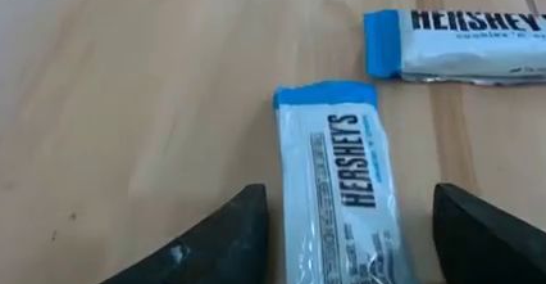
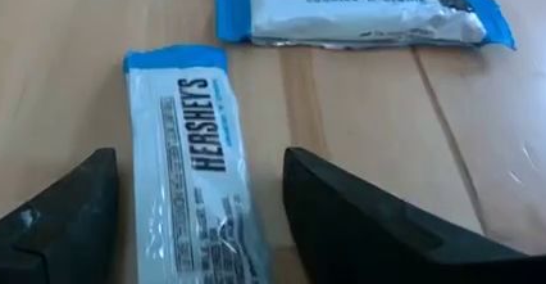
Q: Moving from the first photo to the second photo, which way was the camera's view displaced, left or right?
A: Right
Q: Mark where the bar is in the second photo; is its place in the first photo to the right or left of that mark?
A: Right
